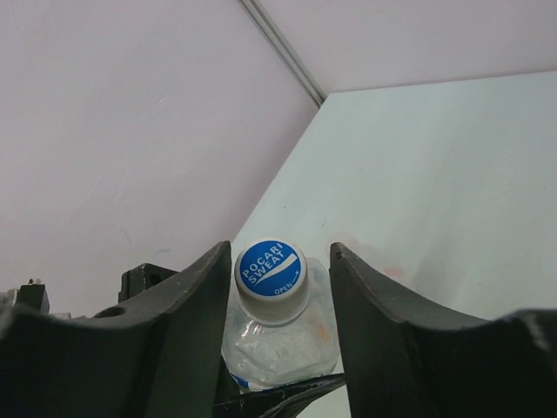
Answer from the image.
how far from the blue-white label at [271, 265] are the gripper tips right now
0.4 inches
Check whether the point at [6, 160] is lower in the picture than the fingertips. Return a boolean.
false
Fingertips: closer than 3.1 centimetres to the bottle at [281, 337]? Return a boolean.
false
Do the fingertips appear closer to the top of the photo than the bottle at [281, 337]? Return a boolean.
true
